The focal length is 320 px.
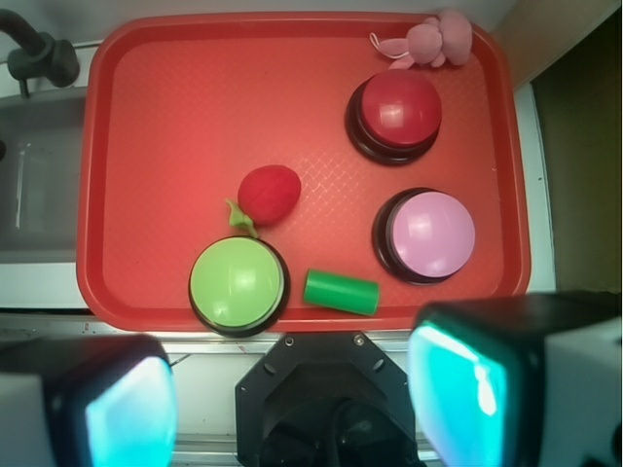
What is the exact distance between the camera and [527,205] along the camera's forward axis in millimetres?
284

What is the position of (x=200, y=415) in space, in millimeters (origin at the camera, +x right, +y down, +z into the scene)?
(-87, 162, 284)

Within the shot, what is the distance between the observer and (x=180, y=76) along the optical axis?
1.014ft

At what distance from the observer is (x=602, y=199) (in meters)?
0.249

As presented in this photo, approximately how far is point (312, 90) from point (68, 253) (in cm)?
28.2

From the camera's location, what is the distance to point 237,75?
310 millimetres

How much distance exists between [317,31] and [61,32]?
26.9cm

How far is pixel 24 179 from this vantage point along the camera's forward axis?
0.299m

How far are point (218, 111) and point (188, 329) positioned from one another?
0.205 meters

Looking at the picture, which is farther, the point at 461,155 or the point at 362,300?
the point at 461,155

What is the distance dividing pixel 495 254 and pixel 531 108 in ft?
0.533

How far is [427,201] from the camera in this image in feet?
0.873

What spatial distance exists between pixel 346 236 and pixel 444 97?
174mm

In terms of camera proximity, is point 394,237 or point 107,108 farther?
point 107,108

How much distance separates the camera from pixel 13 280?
29.1 centimetres

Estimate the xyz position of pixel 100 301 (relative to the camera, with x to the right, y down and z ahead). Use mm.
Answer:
(-174, 56, 278)

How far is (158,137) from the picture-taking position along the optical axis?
0.995 feet

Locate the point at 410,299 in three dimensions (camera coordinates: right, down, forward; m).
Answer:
(0.106, 0.056, 0.295)

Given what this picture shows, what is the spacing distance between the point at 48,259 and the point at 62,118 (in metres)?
0.141

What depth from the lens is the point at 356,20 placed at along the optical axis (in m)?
0.304
